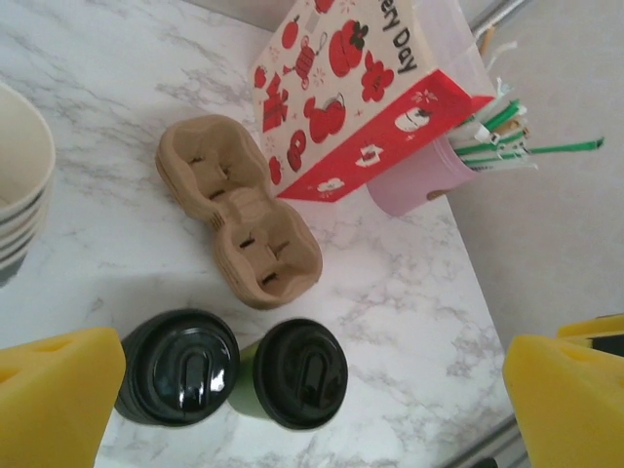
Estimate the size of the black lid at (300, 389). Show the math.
Actual size ≈ 8.5 cm
Edges: (300, 319), (300, 428)
Apparent size = 428 − 319 = 109 px
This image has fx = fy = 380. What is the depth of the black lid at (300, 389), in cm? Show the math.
Depth = focal length × actual size ÷ apparent size = 380 × 8.5 ÷ 109 = 29.6 cm
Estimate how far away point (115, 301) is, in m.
0.353
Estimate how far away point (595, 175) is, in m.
0.636
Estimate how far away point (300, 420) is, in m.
0.291
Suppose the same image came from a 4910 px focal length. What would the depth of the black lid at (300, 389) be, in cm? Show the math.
Depth = focal length × actual size ÷ apparent size = 4910 × 8.5 ÷ 109 = 382.9 cm
